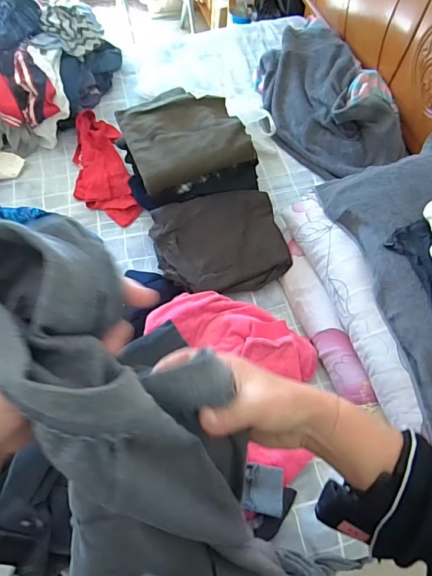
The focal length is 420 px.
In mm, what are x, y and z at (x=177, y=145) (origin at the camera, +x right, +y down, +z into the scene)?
(-94, -347, 1009)

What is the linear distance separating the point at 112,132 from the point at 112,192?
0.227 m

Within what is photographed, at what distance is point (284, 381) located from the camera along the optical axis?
0.324 m

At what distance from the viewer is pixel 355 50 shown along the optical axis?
1.353m

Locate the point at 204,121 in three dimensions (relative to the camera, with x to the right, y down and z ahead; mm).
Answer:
(-28, -410, 1017)

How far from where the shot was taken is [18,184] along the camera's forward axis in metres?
1.155

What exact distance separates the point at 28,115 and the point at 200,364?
3.655 feet

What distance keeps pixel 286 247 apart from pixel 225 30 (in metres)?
0.974

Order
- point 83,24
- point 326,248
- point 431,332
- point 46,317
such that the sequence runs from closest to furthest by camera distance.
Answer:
point 46,317 < point 431,332 < point 326,248 < point 83,24

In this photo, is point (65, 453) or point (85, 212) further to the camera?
point (85, 212)

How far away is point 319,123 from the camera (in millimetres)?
1235

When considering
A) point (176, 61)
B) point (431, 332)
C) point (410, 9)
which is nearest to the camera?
point (431, 332)

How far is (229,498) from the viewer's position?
0.350 metres

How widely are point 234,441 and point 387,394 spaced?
1.786 feet

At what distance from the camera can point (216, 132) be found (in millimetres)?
1004

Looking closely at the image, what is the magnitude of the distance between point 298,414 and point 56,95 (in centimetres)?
111.7

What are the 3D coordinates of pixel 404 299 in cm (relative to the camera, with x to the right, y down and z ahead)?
(35.4, 2.1, 77.7)

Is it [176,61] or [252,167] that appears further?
[176,61]

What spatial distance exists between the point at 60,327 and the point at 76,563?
243 mm

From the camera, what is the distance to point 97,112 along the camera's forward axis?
1.292 m

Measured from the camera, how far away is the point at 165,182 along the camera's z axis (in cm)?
100.0

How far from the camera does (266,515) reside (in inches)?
29.20

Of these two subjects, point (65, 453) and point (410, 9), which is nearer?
point (65, 453)
